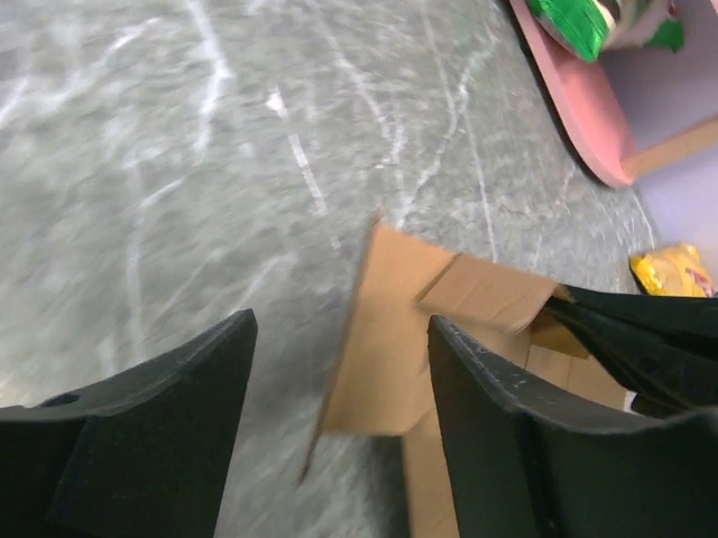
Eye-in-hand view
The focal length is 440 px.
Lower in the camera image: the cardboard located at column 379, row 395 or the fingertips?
the cardboard located at column 379, row 395

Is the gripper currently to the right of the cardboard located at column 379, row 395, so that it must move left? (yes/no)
no

